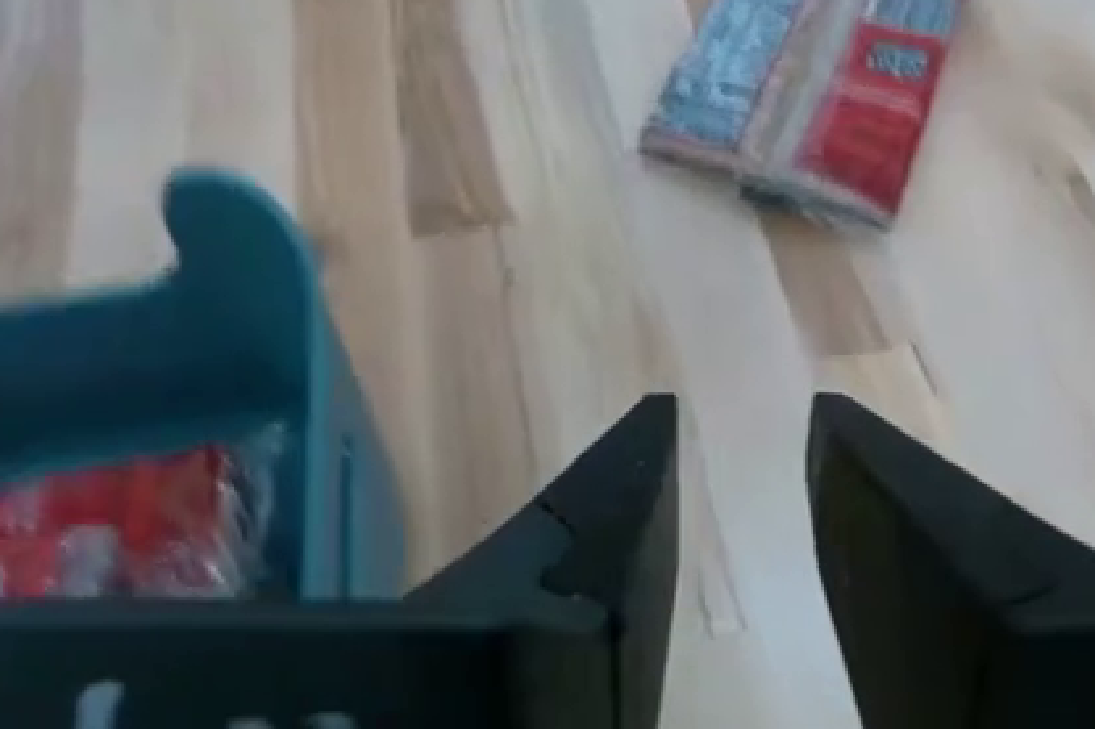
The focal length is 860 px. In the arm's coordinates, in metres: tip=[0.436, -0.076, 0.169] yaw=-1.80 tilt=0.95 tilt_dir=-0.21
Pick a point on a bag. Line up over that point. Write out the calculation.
Bag: at (817, 46)
Where the gripper would land: (718, 672)
Offset right in the picture ≈ 0.050 m
Offset up in the picture ≈ 0.241 m
Picture right, in the arm's axes = (cos(yaw), sin(yaw)) = (cos(-1.80), sin(-1.80)) = (-0.227, -0.974)
Picture up, in the arm's axes = (-sin(yaw), cos(yaw)) = (0.974, -0.227)
Move = offset right * picture right + offset up * picture up = 0.050 * (-0.227, -0.974) + 0.241 * (0.974, -0.227) = (0.223, -0.103) m
New position = tip + move = (0.436, -0.076) + (0.223, -0.103) = (0.659, -0.179) m
Distance to move = sqrt(0.223^2 + (-0.103)^2) = 0.246 m
Lined up to begin with (within 0.02 m)? 0.246 >= 0.02, so no
